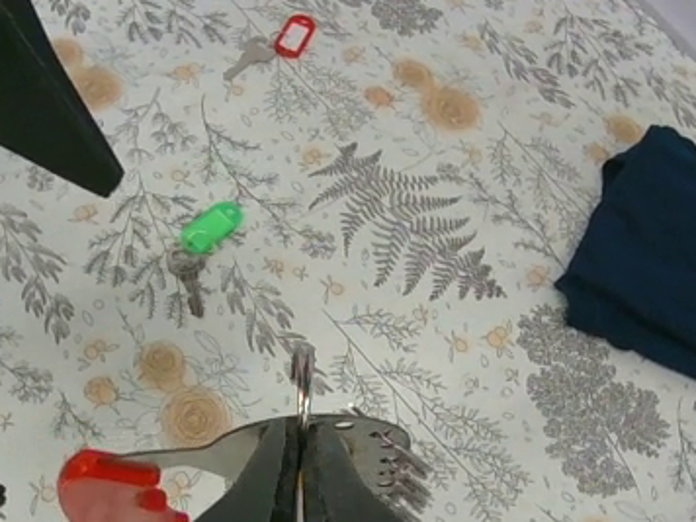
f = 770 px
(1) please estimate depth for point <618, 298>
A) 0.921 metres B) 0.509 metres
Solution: B
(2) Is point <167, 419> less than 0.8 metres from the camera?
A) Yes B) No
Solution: A
